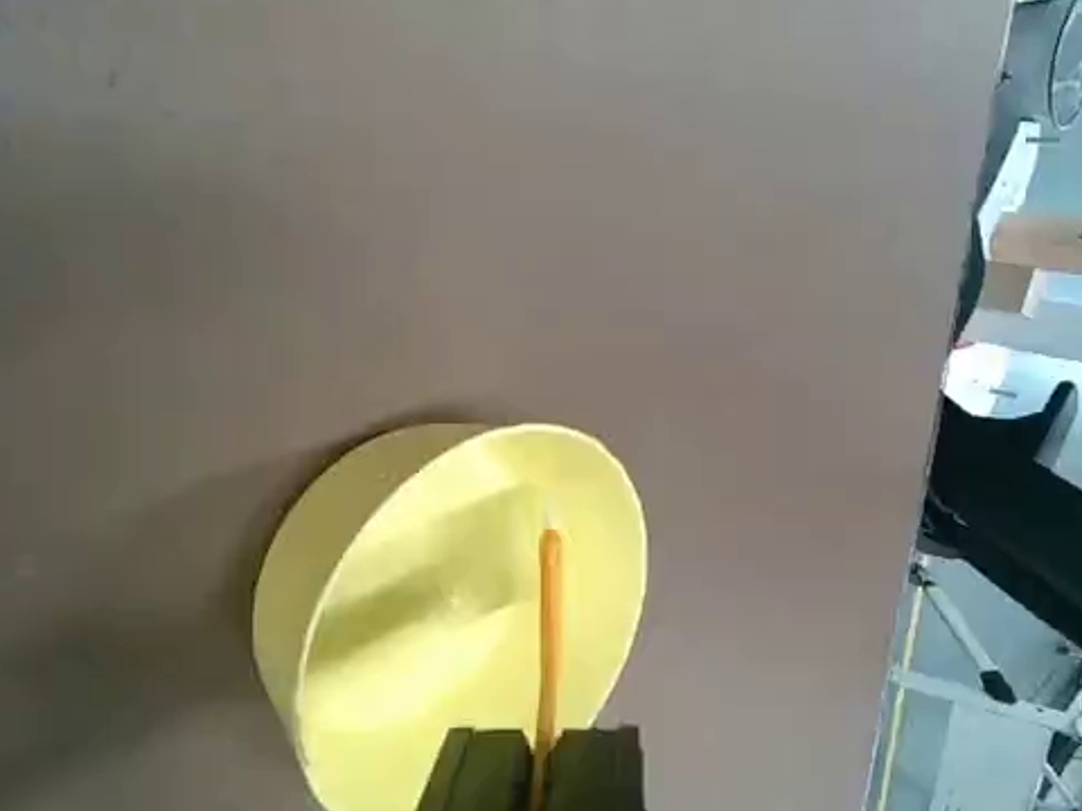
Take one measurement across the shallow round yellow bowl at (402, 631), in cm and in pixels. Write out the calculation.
Real span ≈ 11.3 cm
Opposite edges: (272, 699), (635, 495)
Apparent span = √((635 - 272)² + (699 - 495)²) = 416 px
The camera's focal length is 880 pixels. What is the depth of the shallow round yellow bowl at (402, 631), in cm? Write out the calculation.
Depth = focal length · real span / apparent span = 880 · 11.3 / 416 = 23.9 cm
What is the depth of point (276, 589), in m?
0.21
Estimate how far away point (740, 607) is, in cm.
42.2
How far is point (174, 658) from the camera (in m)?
0.22
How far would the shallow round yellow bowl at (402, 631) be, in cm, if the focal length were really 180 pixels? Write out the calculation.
Depth = focal length · real span / apparent span = 180 · 11.3 / 416 = 4.9 cm
